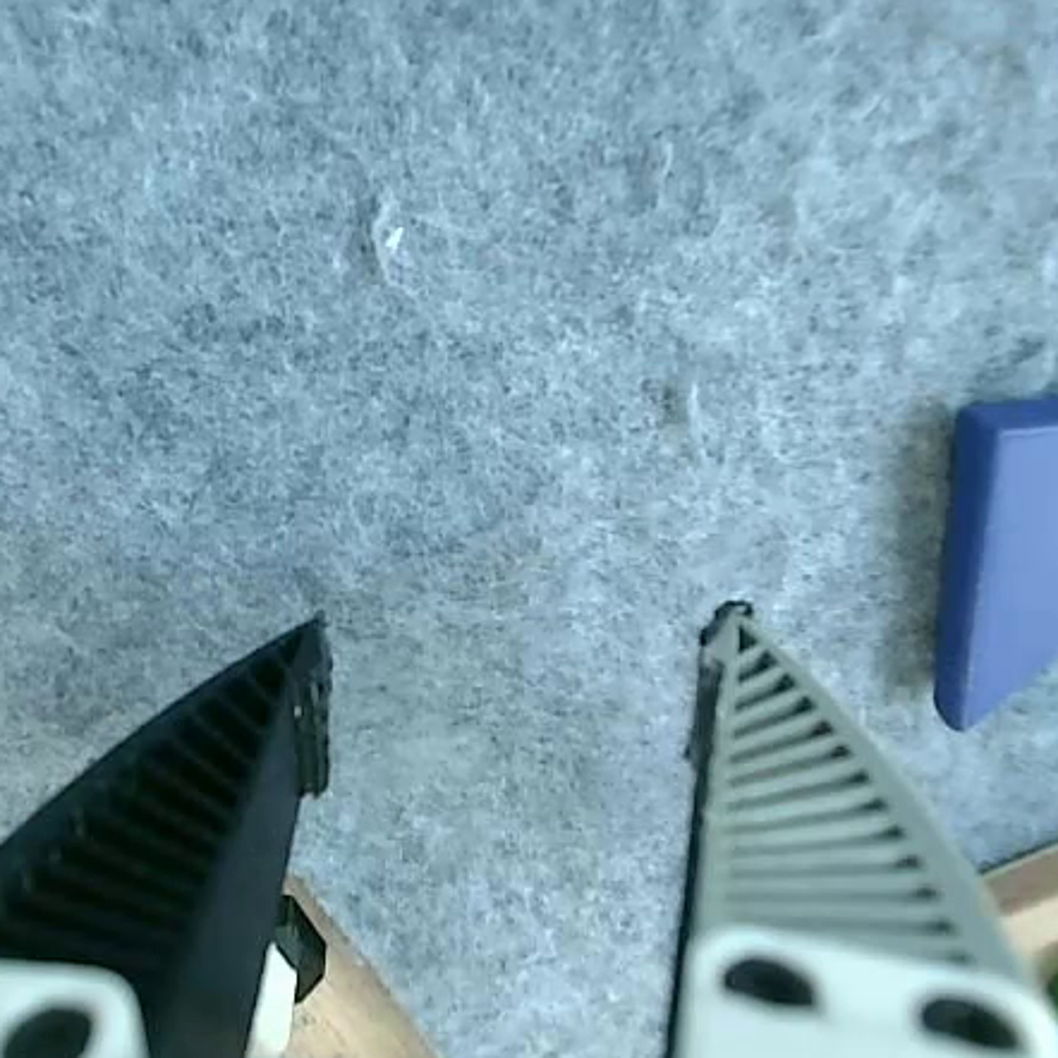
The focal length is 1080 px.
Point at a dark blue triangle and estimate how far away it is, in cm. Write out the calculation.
Pixel: (1042, 544)
Opposite edges: (1035, 398), (1035, 678)
Apparent span = 678 - 398 = 280 px
True span ≈ 3.9 cm
Distance = focal length · true span / apparent span = 1080 · 3.9 / 280 = 15.0 cm
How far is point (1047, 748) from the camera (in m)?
0.16
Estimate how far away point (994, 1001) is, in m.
0.07
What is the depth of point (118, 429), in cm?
14.6
